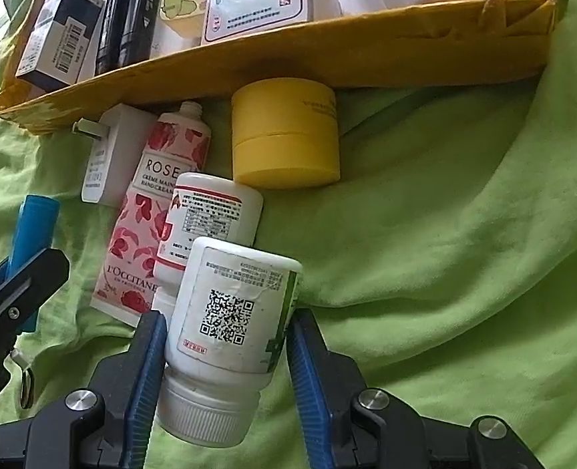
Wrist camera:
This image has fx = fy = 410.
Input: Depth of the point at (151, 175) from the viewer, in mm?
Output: Somewhere near 165 mm.
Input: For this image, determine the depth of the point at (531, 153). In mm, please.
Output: Estimated at 103 mm.
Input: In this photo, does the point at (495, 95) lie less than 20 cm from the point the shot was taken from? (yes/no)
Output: yes
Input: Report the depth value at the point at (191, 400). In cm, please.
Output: Roughly 10.1 cm from the viewpoint.
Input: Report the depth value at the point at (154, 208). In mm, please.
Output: It's 165 mm away.
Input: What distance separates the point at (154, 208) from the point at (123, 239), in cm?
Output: It comes to 2.1 cm.
